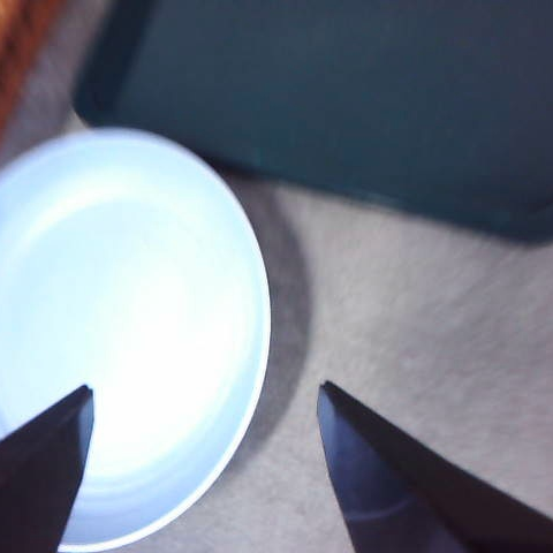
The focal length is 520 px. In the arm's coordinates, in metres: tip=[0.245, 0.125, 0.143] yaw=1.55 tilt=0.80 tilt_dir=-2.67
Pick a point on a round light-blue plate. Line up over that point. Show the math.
Round light-blue plate: at (0, 300)
Going straight down, the gripper lands at: (319, 420)
Error right in the picture ≈ -0.181 m
Error up in the picture ≈ 0.068 m
Picture right, in the arm's axes = (cos(yaw), sin(yaw)) = (cos(1.55), sin(1.55)) = (0.021, 1.000)
Picture up, in the arm's axes = (-sin(yaw), cos(yaw)) = (-1.000, 0.021)
Move = error right * picture right + error up * picture up = -0.181 * (0.021, 1.000) + 0.068 * (-1.000, 0.021) = (-0.072, -0.180) m
Goal = tip + move = (0.245, 0.125) + (-0.072, -0.180) = (0.173, -0.055) m
Distance to move = sqrt((-0.072)^2 + (-0.180)^2) = 0.194 m
Lined up before the move (within 0.02 m)? 0.194 >= 0.02, so no
